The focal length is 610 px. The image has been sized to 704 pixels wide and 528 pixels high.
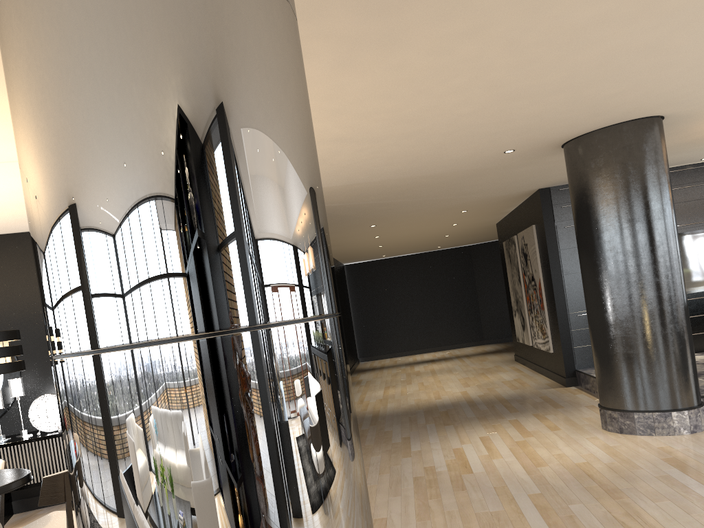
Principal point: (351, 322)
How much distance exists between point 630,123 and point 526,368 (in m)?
6.14

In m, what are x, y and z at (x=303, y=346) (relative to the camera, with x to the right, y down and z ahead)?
(-0.08, 0.04, 1.00)

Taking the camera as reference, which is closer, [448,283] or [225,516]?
[225,516]

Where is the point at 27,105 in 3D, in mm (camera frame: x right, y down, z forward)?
(-513, -342, 958)

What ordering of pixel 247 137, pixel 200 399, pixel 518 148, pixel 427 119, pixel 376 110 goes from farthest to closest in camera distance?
pixel 518 148
pixel 427 119
pixel 376 110
pixel 247 137
pixel 200 399

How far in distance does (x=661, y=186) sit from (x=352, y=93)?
3.12 meters

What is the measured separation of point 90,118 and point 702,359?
8282 millimetres

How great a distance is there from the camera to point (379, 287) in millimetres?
16658

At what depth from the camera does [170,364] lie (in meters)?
0.88

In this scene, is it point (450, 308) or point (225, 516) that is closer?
point (225, 516)

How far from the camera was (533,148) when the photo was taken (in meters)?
5.74

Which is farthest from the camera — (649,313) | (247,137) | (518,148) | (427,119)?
(518,148)

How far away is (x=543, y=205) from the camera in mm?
8245

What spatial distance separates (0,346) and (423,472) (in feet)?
11.1

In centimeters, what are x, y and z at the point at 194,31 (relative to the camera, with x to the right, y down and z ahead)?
(-23, -43, 90)

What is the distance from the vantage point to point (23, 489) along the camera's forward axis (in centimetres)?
544

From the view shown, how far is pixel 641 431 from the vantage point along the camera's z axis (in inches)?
212

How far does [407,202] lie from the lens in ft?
25.4

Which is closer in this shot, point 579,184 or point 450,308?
point 579,184

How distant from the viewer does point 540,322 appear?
9.18 metres

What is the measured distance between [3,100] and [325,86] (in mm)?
1615

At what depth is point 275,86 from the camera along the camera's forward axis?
40.0 inches

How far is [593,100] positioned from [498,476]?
294cm
